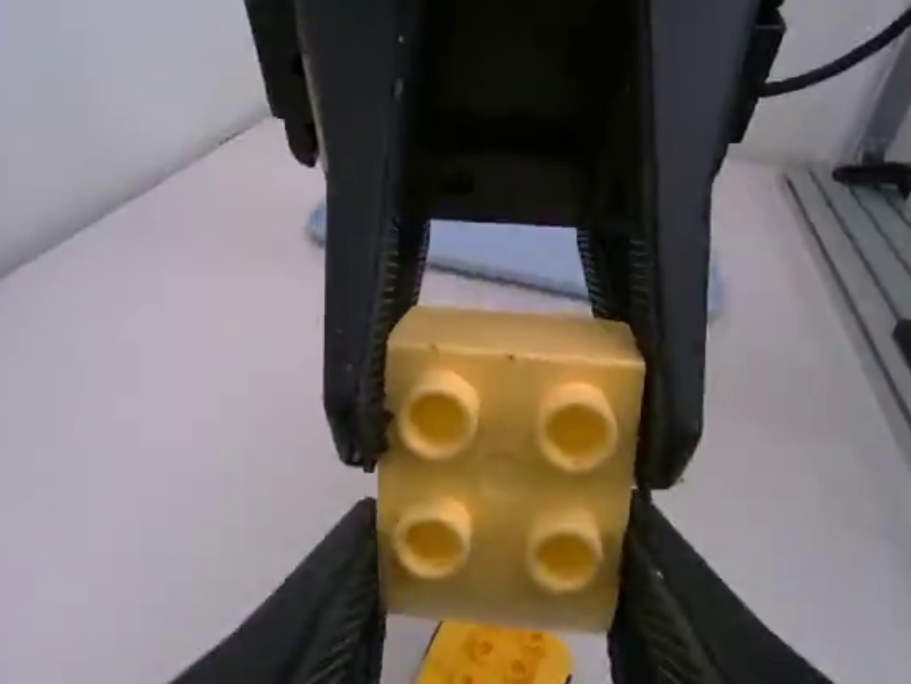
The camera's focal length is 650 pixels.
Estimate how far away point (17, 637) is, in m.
0.275
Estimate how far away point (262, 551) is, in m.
0.324
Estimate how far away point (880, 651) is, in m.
0.322
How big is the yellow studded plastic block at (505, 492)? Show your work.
Real size ≈ 4.1 cm
Edges: (496, 623), (519, 314)
Size in pixels = √((519 − 496)² + (623 − 314)²) = 310 px
